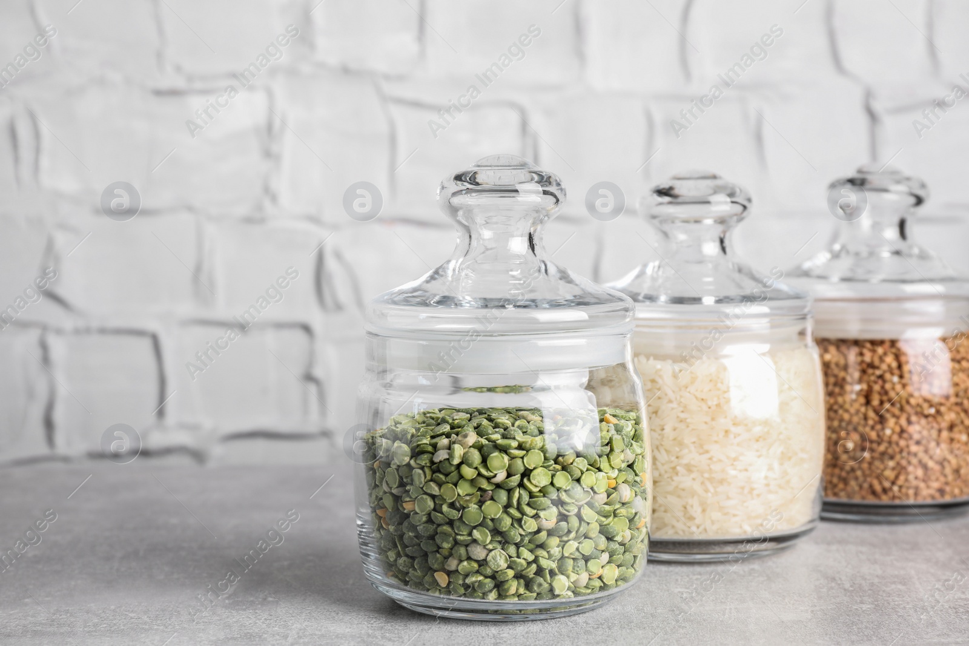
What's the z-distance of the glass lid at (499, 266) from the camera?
Around 517 mm.
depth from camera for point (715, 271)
Point (715, 271) sits about 577 mm away.
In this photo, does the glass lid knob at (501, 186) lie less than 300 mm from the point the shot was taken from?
no
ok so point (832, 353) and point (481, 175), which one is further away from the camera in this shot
Point (832, 353) is further.
